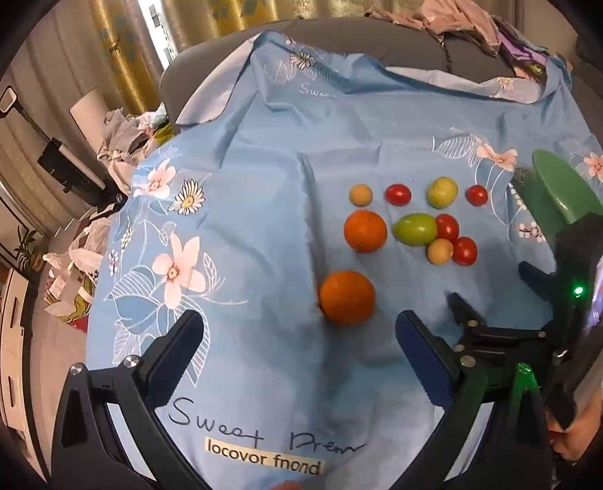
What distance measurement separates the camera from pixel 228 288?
0.215m

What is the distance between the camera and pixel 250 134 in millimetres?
364

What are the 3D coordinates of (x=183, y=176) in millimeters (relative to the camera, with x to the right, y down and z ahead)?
(-178, -104, 302)

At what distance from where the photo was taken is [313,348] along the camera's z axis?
0.164 m

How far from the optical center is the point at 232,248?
234mm

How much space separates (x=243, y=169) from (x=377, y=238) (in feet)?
0.672

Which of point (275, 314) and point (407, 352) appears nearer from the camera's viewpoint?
point (407, 352)

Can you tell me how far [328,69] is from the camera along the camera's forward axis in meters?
0.383

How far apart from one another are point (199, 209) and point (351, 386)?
0.267 m

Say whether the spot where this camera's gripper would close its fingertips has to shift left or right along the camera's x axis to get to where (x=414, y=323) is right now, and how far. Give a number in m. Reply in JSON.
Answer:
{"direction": "right", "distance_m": 0.050}

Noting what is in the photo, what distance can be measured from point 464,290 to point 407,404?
0.407ft

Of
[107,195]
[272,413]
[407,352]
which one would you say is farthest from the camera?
[107,195]

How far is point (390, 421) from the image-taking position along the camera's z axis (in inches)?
4.54

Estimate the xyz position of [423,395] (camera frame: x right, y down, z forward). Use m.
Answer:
(0.082, 0.102, 0.117)

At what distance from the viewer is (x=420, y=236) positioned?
0.199 meters

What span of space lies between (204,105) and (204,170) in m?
0.271

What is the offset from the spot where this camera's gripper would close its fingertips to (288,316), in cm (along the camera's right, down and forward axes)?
(-1.2, 2.3, 5.5)

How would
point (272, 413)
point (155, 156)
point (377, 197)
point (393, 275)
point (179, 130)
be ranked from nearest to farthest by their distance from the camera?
point (272, 413) < point (393, 275) < point (377, 197) < point (155, 156) < point (179, 130)

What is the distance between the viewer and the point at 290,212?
23.0cm

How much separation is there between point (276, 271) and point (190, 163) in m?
0.247

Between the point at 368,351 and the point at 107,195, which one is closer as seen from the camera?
the point at 368,351

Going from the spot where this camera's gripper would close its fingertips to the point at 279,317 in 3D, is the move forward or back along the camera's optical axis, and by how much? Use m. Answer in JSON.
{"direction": "forward", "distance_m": 0.059}

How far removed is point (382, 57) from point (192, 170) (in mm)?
490

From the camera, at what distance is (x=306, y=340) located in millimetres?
169

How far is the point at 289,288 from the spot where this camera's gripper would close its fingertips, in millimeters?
66

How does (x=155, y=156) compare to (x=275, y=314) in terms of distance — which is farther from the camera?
(x=155, y=156)

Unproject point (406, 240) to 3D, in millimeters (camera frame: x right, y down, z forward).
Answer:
(101, -6, 208)
